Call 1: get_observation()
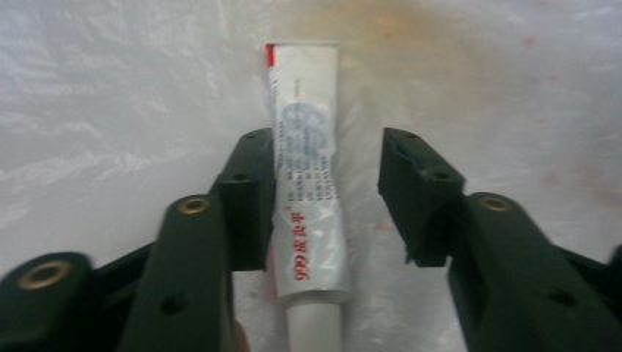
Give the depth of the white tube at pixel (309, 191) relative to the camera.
10.1 cm
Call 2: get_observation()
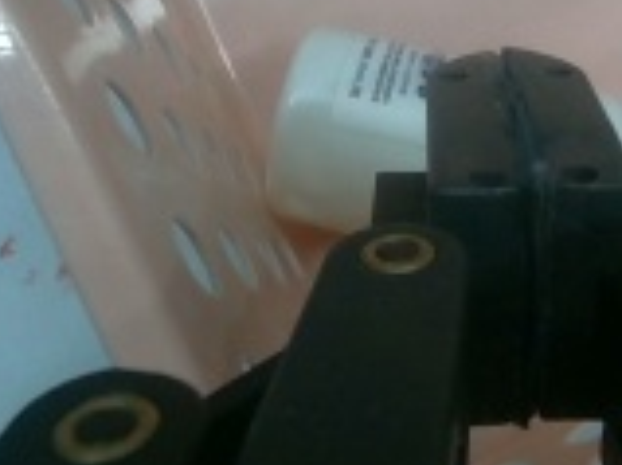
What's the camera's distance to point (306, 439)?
5.7 cm
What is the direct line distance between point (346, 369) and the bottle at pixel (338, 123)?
6.2 cm
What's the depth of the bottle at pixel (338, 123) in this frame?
12.0 cm
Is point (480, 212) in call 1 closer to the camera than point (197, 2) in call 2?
yes
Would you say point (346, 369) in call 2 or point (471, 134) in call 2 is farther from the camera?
point (471, 134) in call 2
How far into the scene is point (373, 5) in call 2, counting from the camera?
15.2 cm
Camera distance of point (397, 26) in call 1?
16.0 cm
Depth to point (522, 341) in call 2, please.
8.3 cm
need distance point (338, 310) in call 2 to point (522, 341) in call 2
2.3 cm
